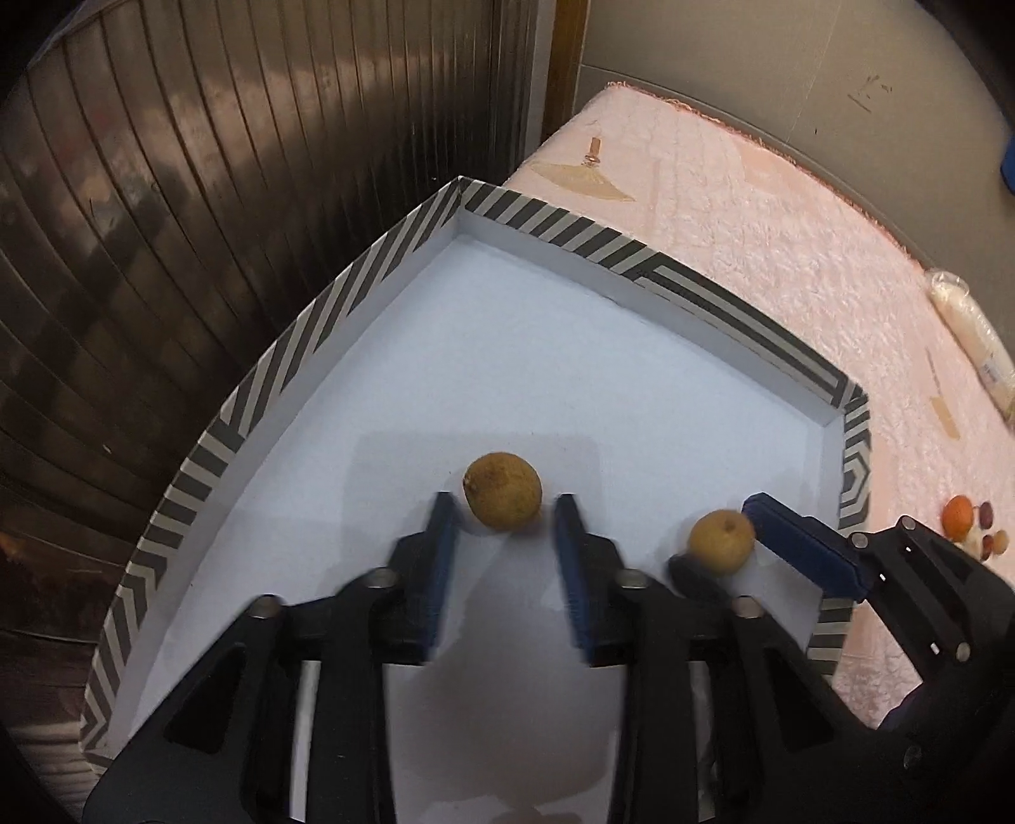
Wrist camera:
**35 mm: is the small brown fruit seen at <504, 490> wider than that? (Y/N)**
N

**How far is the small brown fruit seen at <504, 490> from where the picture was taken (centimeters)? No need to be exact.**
11

